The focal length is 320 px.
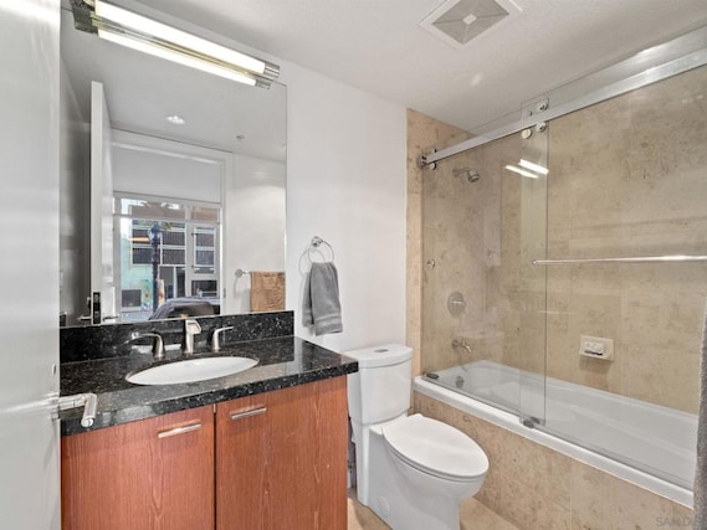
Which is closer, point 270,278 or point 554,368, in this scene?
point 270,278

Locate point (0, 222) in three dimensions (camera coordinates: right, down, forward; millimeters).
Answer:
(-392, -47, 350)

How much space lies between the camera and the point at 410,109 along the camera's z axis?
2220 millimetres

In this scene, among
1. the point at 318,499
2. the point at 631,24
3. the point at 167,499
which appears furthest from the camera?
the point at 631,24

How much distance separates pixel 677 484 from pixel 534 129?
1.74 metres

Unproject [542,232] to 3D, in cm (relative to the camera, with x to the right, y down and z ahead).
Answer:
(122, -21, 206)

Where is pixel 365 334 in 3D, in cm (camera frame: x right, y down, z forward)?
(8, 44, 200)

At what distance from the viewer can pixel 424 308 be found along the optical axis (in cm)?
228

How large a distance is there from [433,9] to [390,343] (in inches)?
70.2

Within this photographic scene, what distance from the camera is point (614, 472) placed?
1.29 meters

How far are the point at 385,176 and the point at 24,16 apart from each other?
1830 millimetres

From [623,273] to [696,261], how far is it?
30 cm

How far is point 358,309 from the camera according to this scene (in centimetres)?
198

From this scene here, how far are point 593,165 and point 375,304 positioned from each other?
5.13 feet

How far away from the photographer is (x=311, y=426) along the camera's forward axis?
112 centimetres

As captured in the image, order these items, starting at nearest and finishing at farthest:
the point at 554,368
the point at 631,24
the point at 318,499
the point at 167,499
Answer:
the point at 167,499, the point at 318,499, the point at 631,24, the point at 554,368

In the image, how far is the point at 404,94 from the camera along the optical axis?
6.67 feet

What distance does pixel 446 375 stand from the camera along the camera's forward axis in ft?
7.18

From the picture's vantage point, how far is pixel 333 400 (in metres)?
1.18

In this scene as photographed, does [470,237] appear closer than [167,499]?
No

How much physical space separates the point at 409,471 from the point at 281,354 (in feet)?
2.48

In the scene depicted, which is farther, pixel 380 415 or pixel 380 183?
pixel 380 183

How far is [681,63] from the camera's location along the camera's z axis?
139cm
